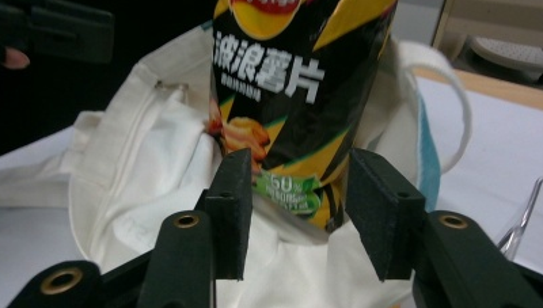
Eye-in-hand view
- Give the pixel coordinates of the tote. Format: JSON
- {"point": [144, 167]}
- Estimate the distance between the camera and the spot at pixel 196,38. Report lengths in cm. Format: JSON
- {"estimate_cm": 28.7}
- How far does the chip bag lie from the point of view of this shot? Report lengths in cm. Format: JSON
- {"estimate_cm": 17.7}
